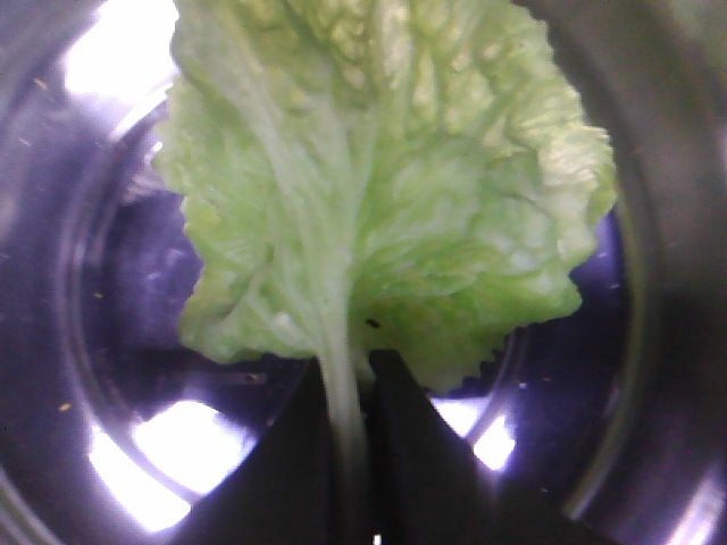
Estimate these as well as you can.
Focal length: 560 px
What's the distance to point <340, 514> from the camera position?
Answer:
98 mm
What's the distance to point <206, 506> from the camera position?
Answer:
66 mm
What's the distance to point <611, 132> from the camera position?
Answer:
134 mm
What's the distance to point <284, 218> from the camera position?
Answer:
107 mm
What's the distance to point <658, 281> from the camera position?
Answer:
134 mm
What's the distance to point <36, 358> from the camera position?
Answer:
137 mm
